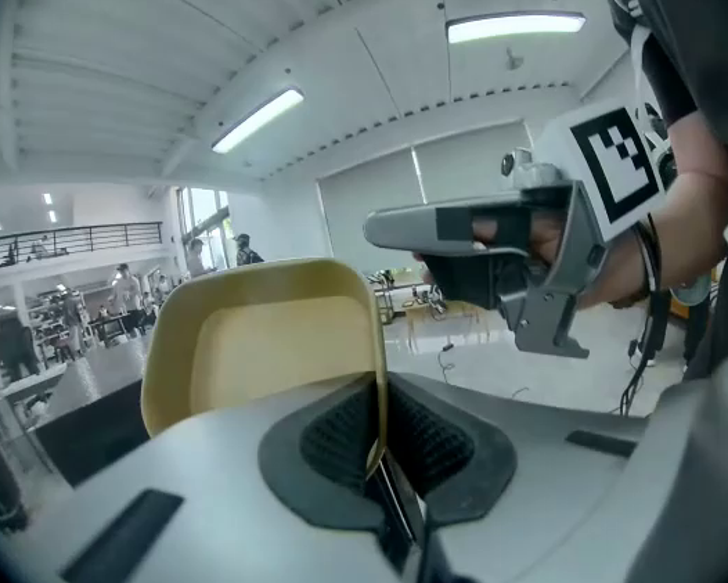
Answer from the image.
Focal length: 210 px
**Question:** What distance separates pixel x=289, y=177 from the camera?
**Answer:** 375.8 cm

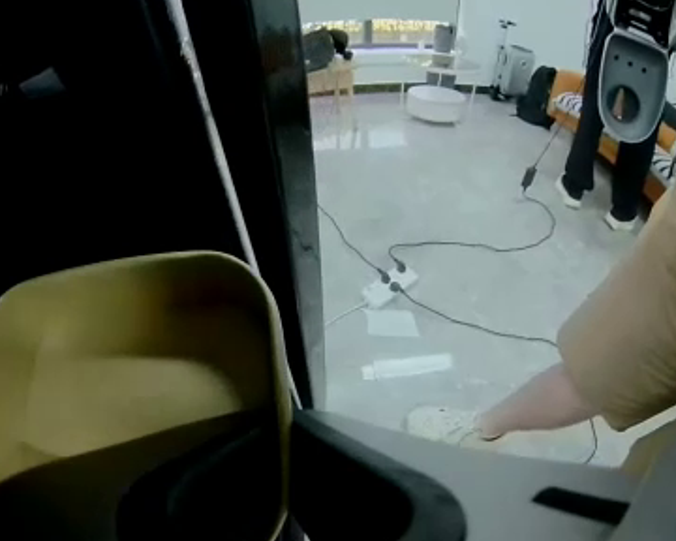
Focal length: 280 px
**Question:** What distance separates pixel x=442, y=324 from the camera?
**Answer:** 113.5 cm

